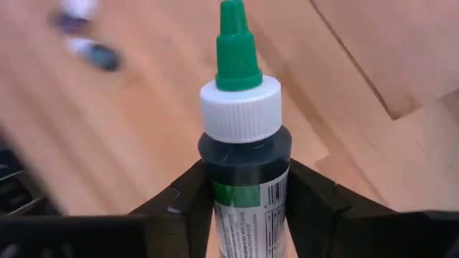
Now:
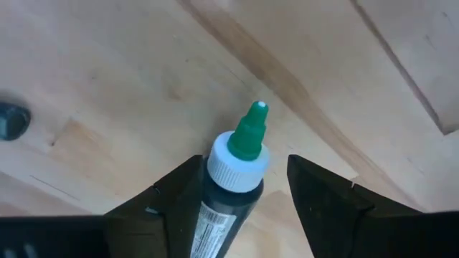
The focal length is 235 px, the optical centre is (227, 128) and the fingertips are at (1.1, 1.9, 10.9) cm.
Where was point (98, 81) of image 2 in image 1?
[164, 44]
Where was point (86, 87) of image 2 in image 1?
[157, 47]
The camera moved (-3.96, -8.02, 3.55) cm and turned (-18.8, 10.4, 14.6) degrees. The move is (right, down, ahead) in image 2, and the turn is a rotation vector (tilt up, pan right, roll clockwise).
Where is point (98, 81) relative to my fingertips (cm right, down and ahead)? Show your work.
Match in image 1: (164, 44)
Lens distortion: small
Corrected for the turn = (164, 44) rotated by (18.8, -10.4, -14.6) degrees = (60, -38)
Disparity in y = -38 - 81 = -119 px
Pixels from centre = -38 - 128 = -166 px
Depth = (focal length · move down - pixels from centre · move ahead) / disparity = (235 · (-8.02) - (-166) · 3.55) / (-119) = (-1884.7 - (-589.3)) / (-119) = -1295.4 / (-119) = 10.9 cm
Right of the camera = (x - centre x) · depth / focal length = (98 - 227) · 10.9 / 235 = -6.0 cm
Down from the camera = (y - centre y) · depth / focal length = (81 - 128) · 10.9 / 235 = -2.2 cm
Offset = (right, down, depth) - fingertips = (-6.0, -2.2, 10.9) - (1.1, 1.9, 10.9) = (-7.1, -4.1, 0.0) cm
Would closing now pinch that exact spot? no
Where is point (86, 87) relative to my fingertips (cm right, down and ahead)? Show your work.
Match in image 1: (157, 47)
Lens distortion: small
Corrected for the turn = (157, 47) rotated by (18.8, -10.4, -14.6) degrees = (52, -32)
Disparity in y = -32 - 87 = -119 px
Pixels from centre = -32 - 128 = -160 px
Depth = (focal length · move down - pixels from centre · move ahead) / disparity = (235 · (-8.02) - (-160) · 3.55) / (-119) = (-1884.7 - (-568)) / (-119) = -1316.7 / (-119) = 11.1 cm
Right of the camera = (x - centre x) · depth / focal length = (86 - 227) · 11.1 / 235 = -6.7 cm
Down from the camera = (y - centre y) · depth / focal length = (87 - 128) · 11.1 / 235 = -1.9 cm
Offset = (right, down, depth) - fingertips = (-6.7, -1.9, 11.1) - (1.1, 1.9, 10.9) = (-7.8, -3.8, 0.2) cm
Would closing now pinch that exact spot? no
